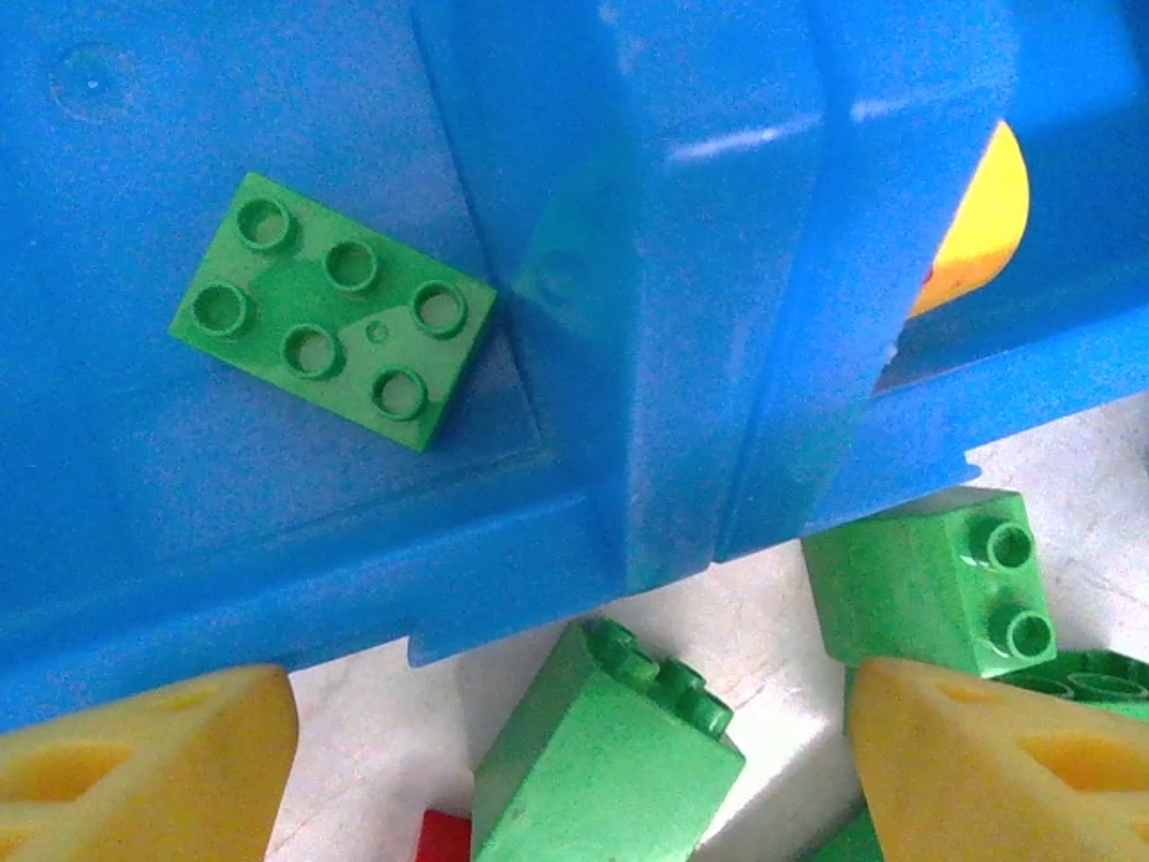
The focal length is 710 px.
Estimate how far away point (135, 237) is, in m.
0.130
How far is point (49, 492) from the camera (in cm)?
12.8
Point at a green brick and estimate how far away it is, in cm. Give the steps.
Location: (333, 309)
Opposite edges: (206, 251), (460, 373)
Span in the image = √((460 - 206)² + (373 - 251)²) = 282 px
Real span ≈ 4.7 cm
Distance from the camera = focal length × real span / span in the image = 710 × 4.7 / 282 = 11.8 cm
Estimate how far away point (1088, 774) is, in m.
0.070
